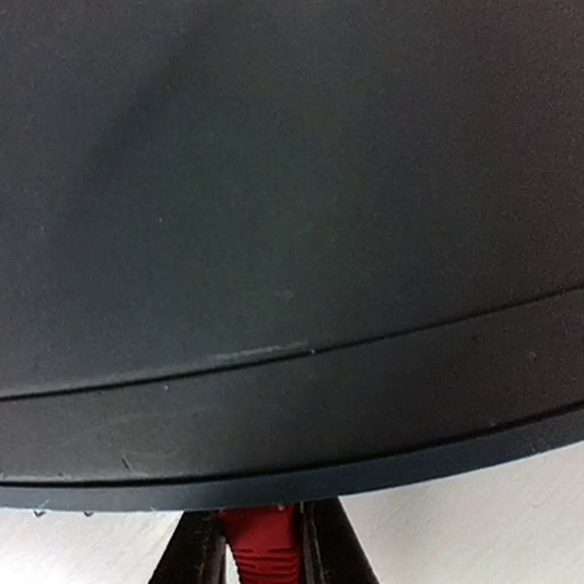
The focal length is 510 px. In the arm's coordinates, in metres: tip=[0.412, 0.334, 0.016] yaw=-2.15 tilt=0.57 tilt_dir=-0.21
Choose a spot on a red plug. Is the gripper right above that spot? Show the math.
Red plug: at (262, 559)
Going straight down, the gripper lands at: (259, 501)
Gap right in the picture ≈ 0.006 m
Gap up in the picture ≈ 0.000 m
Picture right, in the arm's axes = (cos(yaw), sin(yaw)) = (cos(-2.15), sin(-2.15)) = (-0.547, -0.837)
Picture up, in the arm's axes = (-sin(yaw), cos(yaw)) = (0.837, -0.547)
Move = gap right * picture right + gap up * picture up = 0.006 * (-0.547, -0.837) + 0.000 * (0.837, -0.547) = (-0.003, -0.005) m
Target = tip + move = (0.412, 0.334) + (-0.003, -0.005) = (0.409, 0.329) m
Length of the move = sqrt((-0.003)^2 + (-0.005)^2) = 0.006 m
Lined up (within 0.02 m)? 0.006 < 0.02, so yes
